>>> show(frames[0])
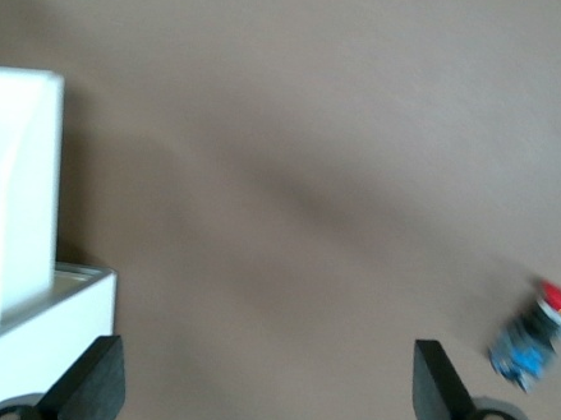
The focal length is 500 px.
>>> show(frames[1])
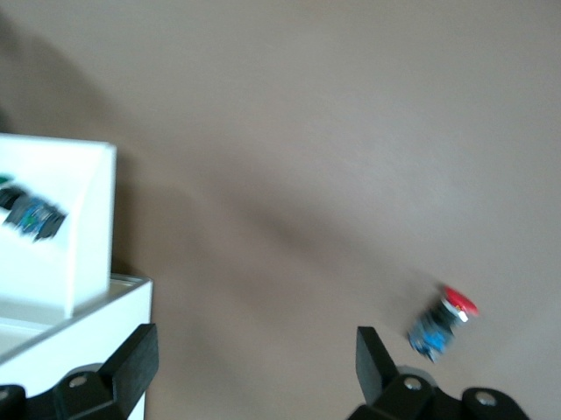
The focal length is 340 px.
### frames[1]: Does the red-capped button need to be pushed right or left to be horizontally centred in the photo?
left

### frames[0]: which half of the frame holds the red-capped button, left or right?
right

